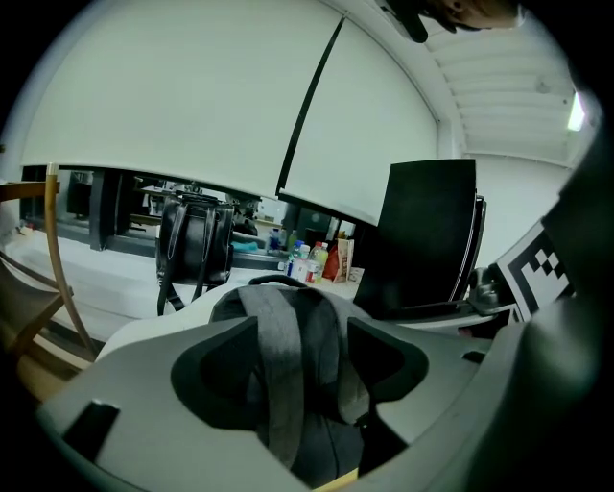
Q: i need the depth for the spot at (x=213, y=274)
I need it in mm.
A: 437
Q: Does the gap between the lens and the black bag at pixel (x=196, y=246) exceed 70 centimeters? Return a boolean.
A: false
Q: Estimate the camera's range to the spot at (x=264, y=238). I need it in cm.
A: 115.8
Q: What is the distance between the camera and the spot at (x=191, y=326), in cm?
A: 22.4
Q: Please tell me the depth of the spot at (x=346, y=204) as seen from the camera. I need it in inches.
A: 30.2
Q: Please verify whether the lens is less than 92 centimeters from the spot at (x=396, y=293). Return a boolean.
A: true
